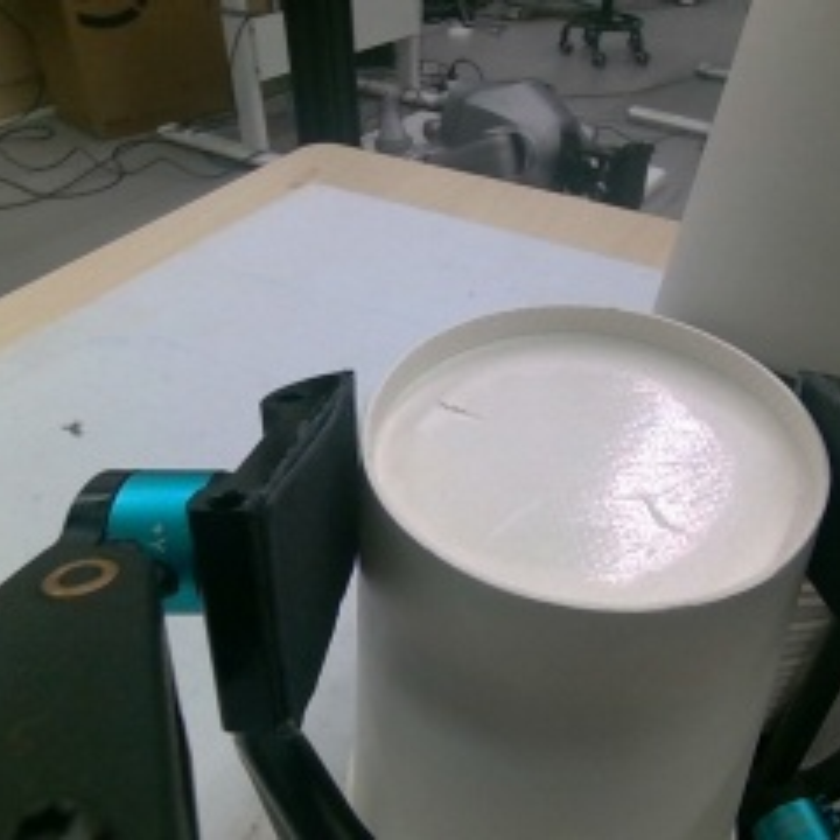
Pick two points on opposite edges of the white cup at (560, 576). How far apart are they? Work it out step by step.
Real span ~ 4.8 cm
Edges: (363, 568), (797, 586)
Span in the image = sqrt((797 - 363)**2 + (586 - 568)**2) = 434 px
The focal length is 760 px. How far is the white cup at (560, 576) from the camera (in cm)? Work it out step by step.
Depth = focal length * real span / span in the image = 760 * 4.8 / 434 = 8.4 cm
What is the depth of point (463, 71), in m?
2.77
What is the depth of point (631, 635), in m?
0.07
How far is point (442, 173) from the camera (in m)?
0.58
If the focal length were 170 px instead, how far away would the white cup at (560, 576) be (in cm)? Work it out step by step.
Depth = focal length * real span / span in the image = 170 * 4.8 / 434 = 1.9 cm
